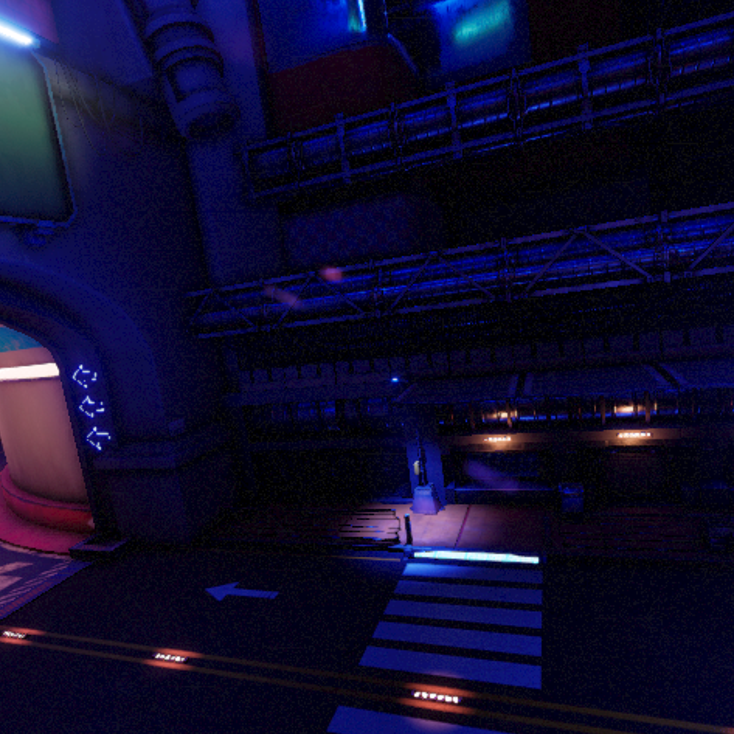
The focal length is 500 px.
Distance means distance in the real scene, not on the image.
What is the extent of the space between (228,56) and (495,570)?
82.9ft

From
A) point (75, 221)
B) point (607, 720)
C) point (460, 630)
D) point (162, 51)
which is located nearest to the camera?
point (607, 720)

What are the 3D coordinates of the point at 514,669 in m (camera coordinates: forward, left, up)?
(12.02, -3.63, -7.42)

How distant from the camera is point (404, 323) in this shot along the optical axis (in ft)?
68.7

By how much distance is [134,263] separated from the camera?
20272 mm

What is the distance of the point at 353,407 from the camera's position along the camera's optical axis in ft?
74.1

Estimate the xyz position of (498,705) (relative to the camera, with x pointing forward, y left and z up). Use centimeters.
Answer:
(1106, -299, -763)

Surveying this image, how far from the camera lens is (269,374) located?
2354 cm

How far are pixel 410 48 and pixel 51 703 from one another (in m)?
33.0

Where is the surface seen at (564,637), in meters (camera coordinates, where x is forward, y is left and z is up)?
(12.88, -5.19, -7.09)

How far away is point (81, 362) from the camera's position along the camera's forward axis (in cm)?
2203

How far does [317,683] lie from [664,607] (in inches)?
378

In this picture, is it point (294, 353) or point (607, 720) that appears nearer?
point (607, 720)

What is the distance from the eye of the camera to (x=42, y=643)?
15923 mm

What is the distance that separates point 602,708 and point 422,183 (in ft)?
80.7

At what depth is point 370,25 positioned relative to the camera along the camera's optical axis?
23640 millimetres

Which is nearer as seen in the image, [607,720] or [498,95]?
[607,720]

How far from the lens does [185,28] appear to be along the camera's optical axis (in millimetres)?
19337

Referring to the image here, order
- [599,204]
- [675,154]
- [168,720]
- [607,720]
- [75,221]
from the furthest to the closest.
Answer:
[675,154] > [599,204] > [75,221] > [168,720] > [607,720]

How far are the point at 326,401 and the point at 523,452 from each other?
9074mm

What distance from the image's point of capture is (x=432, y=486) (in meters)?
21.1

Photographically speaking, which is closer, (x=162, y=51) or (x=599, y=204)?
(x=162, y=51)

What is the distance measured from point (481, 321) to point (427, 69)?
18.5m
